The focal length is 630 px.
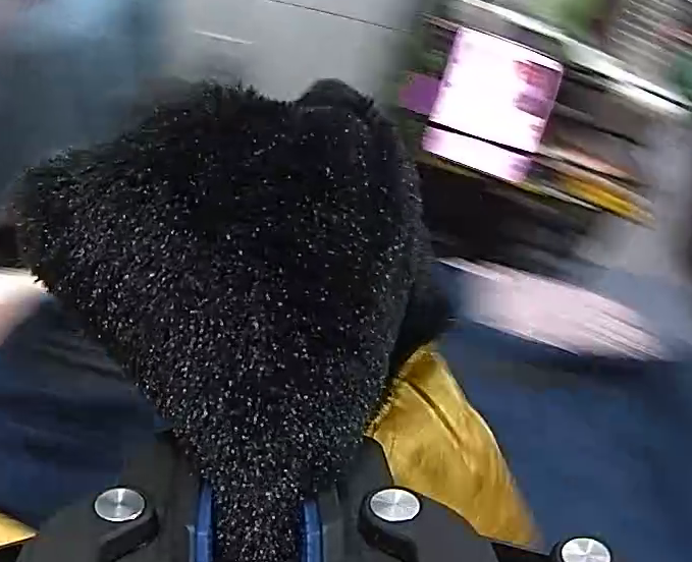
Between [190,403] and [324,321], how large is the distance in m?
0.024

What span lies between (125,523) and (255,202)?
2.11 inches

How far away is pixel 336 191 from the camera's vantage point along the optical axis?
0.104 meters

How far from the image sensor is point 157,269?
94 mm

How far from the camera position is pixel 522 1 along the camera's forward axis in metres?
0.838

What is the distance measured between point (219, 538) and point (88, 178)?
62 mm

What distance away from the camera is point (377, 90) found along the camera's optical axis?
1.455 metres

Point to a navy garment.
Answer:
[607, 460]

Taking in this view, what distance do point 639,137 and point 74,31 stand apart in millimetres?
869

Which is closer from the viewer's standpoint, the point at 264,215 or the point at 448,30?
the point at 264,215

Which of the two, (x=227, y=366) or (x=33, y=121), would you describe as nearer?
(x=227, y=366)

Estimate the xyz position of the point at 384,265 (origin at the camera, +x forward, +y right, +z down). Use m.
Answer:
(0.103, 0.006, -0.003)

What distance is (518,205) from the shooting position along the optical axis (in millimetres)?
837

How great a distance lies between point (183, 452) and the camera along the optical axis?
0.293ft

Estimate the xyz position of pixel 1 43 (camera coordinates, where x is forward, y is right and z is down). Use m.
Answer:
(0.768, -0.497, -0.347)

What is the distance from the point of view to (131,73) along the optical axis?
1211 millimetres

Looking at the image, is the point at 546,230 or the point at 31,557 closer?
the point at 31,557

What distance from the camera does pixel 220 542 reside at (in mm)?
81
